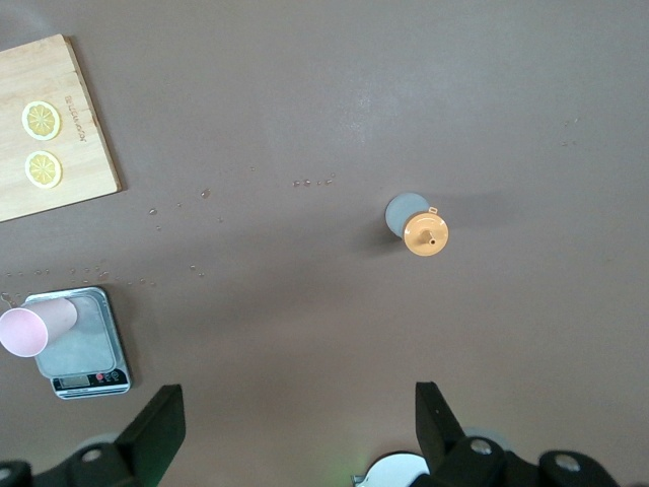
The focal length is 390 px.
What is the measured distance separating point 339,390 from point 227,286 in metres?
0.272

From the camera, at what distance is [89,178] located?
0.625 m

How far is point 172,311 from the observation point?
2.259ft

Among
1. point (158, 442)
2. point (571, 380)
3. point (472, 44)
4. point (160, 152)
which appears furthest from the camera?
point (571, 380)

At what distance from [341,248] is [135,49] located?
17.37 inches

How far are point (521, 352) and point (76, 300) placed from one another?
76.1 centimetres

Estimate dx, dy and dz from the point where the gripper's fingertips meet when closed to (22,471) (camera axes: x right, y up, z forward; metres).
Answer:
(-0.065, 0.003, -0.066)

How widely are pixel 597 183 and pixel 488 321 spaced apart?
0.892 ft

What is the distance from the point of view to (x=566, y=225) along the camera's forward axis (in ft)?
2.010

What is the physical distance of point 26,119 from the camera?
608 millimetres

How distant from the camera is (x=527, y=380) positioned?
0.677 meters

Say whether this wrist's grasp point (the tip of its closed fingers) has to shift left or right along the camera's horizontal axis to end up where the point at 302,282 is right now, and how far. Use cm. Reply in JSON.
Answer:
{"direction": "left", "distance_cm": 3.0}

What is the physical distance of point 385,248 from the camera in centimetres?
63.9

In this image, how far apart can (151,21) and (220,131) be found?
18.6cm

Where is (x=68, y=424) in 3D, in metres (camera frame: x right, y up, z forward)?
(-0.504, -0.350, 0.757)

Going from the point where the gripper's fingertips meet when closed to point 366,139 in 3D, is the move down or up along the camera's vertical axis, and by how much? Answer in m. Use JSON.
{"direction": "up", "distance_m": 0.222}

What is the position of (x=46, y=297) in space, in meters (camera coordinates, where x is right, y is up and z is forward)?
(-0.485, -0.091, 0.671)

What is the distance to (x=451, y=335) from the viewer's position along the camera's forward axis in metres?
0.666

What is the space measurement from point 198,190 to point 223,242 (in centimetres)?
9.5

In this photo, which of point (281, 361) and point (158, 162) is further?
point (281, 361)

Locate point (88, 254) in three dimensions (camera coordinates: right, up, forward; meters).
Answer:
(-0.412, -0.016, 0.673)

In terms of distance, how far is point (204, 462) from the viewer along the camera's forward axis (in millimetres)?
758

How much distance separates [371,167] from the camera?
2.007 feet

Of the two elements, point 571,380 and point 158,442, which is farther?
point 571,380

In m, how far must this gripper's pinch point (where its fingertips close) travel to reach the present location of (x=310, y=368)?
0.558

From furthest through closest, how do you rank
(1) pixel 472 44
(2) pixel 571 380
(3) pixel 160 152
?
(2) pixel 571 380 → (3) pixel 160 152 → (1) pixel 472 44

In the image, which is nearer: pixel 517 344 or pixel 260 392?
pixel 517 344
